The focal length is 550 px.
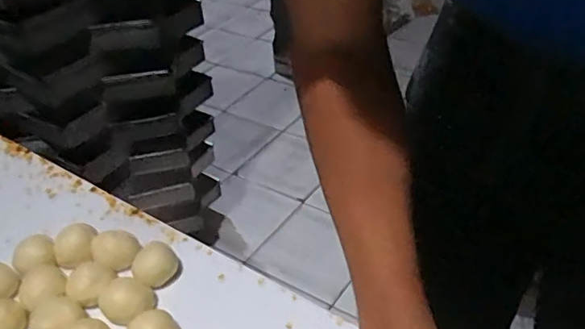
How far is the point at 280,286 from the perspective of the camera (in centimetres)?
55.3

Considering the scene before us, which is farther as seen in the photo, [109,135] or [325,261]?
[325,261]

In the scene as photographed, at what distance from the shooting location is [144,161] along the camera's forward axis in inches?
53.47

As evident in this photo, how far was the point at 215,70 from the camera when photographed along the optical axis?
2.507m

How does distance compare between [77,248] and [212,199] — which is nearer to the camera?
[77,248]

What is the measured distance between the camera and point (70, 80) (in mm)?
1118

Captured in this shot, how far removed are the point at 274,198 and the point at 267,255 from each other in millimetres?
248

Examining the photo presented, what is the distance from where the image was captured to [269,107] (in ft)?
7.114

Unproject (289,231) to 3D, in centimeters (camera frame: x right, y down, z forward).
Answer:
(-0.8, 19.7, 159.9)

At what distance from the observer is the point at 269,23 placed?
2.590m

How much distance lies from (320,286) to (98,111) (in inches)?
27.10

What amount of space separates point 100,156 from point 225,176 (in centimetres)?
65.6

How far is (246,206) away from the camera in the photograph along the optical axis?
1.730 m

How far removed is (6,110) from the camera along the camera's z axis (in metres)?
1.127

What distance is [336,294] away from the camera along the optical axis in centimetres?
141.5

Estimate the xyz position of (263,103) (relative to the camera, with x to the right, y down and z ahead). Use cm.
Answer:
(-11.4, -24.4, 220.5)

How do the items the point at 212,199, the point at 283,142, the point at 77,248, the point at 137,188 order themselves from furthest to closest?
the point at 283,142
the point at 212,199
the point at 137,188
the point at 77,248

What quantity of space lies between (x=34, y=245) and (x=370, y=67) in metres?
0.411

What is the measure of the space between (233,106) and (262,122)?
245 millimetres

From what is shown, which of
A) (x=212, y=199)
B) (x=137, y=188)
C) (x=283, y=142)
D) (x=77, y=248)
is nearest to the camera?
(x=77, y=248)

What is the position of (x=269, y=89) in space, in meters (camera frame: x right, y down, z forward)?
(-0.093, -0.308, 2.249)

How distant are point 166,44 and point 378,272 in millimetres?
951

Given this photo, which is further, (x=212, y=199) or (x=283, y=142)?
(x=283, y=142)
